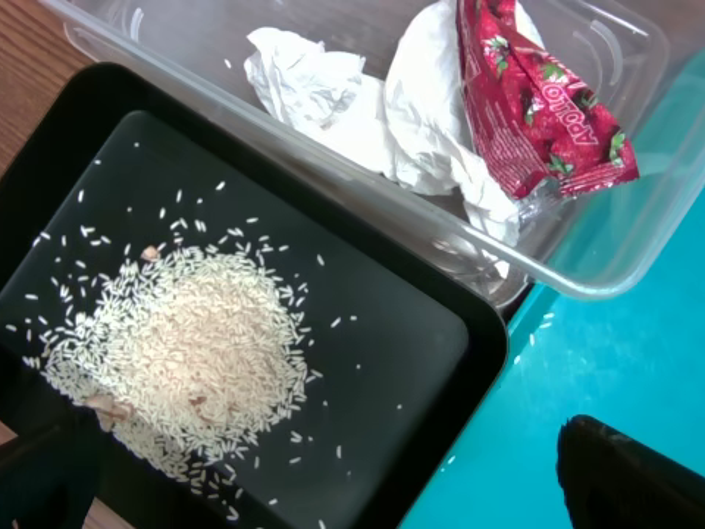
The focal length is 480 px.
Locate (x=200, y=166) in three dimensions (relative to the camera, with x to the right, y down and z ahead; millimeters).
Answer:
(-91, -59, 282)

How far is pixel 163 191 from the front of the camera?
0.282 meters

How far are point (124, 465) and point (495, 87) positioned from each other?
28.0 cm

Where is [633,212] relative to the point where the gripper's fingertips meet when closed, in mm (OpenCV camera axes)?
(112, -54, 90)

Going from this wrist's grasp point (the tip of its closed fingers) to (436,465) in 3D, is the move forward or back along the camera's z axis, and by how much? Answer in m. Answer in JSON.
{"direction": "forward", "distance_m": 0.136}

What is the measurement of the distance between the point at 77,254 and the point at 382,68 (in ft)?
0.700

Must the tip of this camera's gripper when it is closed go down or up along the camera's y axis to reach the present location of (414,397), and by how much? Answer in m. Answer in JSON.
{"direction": "down", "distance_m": 0.039}

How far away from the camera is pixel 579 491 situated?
90mm

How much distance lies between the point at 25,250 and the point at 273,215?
155 mm

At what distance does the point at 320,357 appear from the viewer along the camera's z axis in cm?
26.8

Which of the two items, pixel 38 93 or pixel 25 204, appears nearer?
pixel 25 204

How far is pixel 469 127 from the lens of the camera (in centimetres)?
23.7

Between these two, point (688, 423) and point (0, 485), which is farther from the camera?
point (688, 423)

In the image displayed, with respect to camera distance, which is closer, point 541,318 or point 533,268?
point 533,268

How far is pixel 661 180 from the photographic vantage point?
0.581 feet

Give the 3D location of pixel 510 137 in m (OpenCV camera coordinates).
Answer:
(0.072, -0.058, 0.220)

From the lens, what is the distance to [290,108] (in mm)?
223

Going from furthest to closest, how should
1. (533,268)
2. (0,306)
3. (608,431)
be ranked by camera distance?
(0,306), (533,268), (608,431)

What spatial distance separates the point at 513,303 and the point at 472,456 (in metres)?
0.086

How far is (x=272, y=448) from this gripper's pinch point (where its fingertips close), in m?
0.187

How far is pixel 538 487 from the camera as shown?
0.259 m

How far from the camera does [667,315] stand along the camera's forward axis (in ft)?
0.867

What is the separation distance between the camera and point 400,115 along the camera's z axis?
0.234 meters

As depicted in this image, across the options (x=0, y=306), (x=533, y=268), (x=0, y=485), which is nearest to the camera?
(x=0, y=485)

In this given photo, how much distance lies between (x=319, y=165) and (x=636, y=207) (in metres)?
0.141

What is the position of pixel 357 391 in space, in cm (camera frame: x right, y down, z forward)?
(0.3, 7.1, 26.6)

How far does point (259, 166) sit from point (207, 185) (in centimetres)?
4.0
